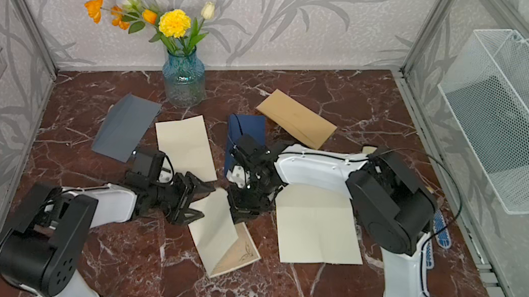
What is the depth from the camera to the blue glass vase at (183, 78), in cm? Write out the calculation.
Edges: (161, 78), (205, 78)
Real size: about 12.6 cm
Size in the image = 205 - 161 = 44 px
Focal length: about 370 px
Distance from the camera = focal length * real size / size in the image = 370 * 12.6 / 44 = 106.0 cm
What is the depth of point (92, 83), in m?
1.20
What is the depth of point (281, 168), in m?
0.69
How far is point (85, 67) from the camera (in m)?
1.27
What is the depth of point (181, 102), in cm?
112.8
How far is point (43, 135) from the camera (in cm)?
107.4
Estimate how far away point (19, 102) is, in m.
1.10
